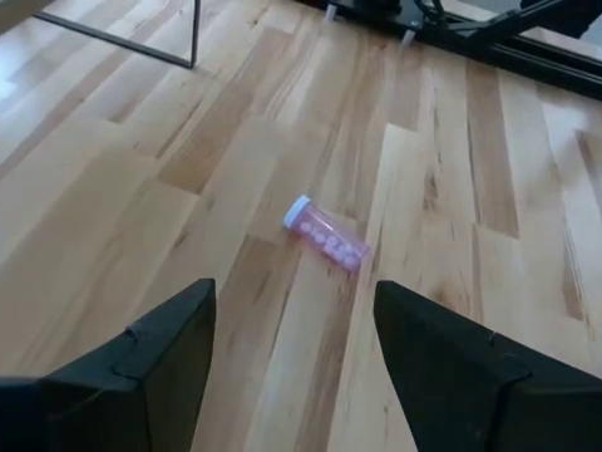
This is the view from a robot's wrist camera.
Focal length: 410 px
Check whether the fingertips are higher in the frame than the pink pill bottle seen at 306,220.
No
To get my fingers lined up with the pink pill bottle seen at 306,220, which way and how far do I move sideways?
1.9 cm to the right
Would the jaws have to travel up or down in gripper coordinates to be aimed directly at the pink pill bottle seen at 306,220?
Down
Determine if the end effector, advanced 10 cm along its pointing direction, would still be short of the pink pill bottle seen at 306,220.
Yes
